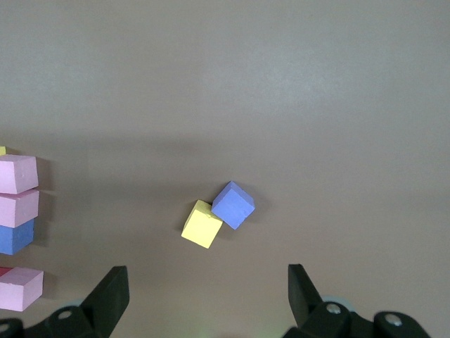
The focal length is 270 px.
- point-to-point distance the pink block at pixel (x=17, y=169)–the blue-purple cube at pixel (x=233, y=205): 41.1 centimetres.
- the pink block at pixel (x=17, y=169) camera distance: 50.6 centimetres.
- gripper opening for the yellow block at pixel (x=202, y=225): 6.1 centimetres.
